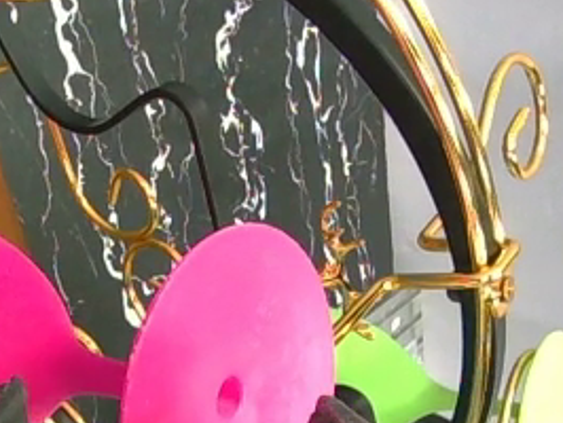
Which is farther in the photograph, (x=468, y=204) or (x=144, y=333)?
(x=468, y=204)

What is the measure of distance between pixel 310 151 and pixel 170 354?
575 mm

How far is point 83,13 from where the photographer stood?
1.613 ft

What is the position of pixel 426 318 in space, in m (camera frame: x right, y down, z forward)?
(0.155, 0.117, 0.919)

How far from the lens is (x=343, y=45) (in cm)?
22.3

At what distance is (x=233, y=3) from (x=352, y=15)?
414 mm

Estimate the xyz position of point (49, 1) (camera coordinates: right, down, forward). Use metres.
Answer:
(-0.131, -0.118, 0.470)

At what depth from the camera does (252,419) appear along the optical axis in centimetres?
17.3

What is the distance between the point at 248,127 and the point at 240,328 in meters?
0.482

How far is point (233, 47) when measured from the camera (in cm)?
62.0

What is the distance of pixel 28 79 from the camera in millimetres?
293

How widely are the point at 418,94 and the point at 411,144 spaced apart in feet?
0.044

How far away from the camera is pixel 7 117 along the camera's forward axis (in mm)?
445

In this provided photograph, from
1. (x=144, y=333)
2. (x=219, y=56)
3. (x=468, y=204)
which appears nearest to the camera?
(x=144, y=333)

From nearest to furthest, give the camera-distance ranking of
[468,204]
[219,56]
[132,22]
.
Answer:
[468,204] → [132,22] → [219,56]

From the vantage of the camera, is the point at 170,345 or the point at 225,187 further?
the point at 225,187

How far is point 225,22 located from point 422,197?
33.1 cm

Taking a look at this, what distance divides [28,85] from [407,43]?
141 mm

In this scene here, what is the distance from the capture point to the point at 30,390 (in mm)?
192

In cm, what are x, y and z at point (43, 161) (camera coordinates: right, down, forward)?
(-13.6, -2.9, 46.8)

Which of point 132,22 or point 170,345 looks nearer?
point 170,345

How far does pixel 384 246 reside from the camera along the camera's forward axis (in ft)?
2.799

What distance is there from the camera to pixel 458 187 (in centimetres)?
22.3
